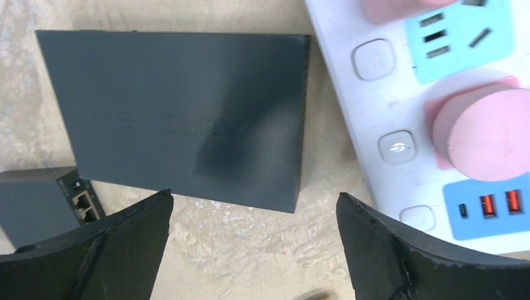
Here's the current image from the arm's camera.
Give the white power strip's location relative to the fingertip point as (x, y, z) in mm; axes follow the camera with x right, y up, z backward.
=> 58, 49, 30
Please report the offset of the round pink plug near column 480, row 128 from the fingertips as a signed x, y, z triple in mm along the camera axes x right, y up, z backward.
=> 87, 33, 49
